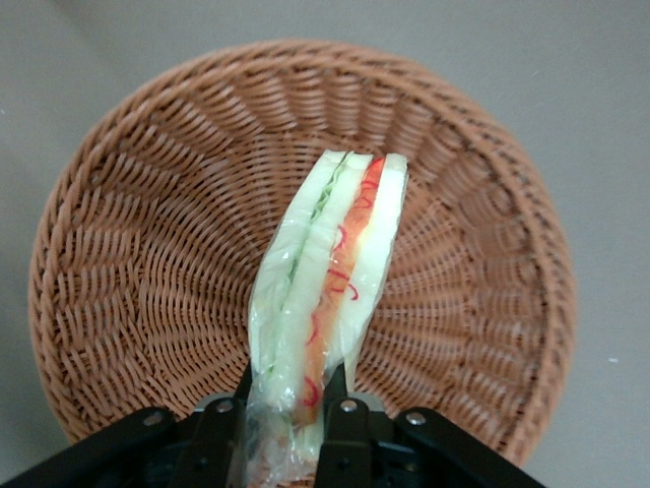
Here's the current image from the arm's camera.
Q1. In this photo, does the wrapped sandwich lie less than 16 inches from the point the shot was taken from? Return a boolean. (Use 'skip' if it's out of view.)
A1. True

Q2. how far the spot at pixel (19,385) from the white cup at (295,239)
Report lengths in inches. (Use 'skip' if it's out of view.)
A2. skip

